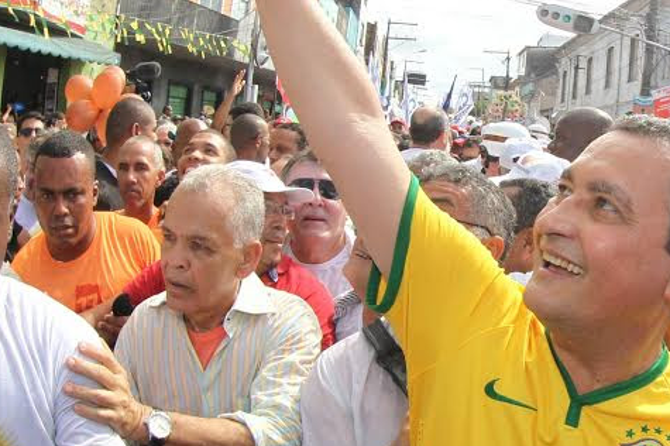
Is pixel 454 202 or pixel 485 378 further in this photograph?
pixel 454 202

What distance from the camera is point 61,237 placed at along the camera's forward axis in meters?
4.11

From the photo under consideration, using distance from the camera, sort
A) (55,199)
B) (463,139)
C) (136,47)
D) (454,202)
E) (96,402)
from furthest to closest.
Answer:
(136,47) > (463,139) > (55,199) > (454,202) > (96,402)

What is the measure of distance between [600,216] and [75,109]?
8.13 meters

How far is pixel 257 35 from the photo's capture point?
66.7 ft

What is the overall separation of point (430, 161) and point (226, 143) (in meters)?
3.54

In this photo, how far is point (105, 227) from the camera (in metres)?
4.33

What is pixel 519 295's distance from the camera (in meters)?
1.96

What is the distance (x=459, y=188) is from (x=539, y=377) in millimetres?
1026

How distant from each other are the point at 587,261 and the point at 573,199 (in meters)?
0.15

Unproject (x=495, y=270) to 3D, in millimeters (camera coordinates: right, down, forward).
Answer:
(348, 102, 1933)

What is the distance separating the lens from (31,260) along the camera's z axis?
4179 mm

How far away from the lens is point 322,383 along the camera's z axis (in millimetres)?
2445

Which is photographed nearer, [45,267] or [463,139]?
[45,267]

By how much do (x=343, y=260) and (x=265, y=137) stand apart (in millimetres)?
2752

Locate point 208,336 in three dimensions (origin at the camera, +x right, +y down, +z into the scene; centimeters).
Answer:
(-38, 35, 288)

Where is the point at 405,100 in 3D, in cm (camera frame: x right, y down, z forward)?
(209, -354, 2648)

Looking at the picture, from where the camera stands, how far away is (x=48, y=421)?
222cm

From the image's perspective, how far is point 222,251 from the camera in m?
2.86

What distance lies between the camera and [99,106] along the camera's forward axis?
30.9 ft

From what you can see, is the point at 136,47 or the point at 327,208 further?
the point at 136,47

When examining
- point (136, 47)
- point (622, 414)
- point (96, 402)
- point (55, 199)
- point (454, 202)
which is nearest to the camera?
point (622, 414)

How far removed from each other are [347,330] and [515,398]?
1.46 meters
